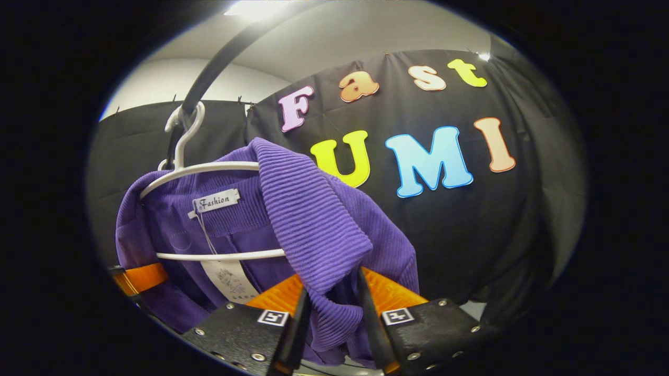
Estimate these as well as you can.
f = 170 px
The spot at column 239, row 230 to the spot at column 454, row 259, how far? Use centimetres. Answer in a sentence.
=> As the crow flies, the spot at column 239, row 230 to the spot at column 454, row 259 is 90.0cm.
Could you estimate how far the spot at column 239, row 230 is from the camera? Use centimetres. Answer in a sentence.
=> In this image, the depth of the spot at column 239, row 230 is roughly 13.6cm.
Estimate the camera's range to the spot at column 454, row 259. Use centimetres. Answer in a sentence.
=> In camera coordinates, the spot at column 454, row 259 has a depth of 60.6cm.
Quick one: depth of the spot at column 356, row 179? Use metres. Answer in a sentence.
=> From the viewpoint of this photo, the spot at column 356, row 179 is 0.842m away.
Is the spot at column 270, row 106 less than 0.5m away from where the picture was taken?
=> No.
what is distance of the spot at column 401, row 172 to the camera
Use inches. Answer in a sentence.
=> Along the camera's viewing axis, the spot at column 401, row 172 is 28.9in out.
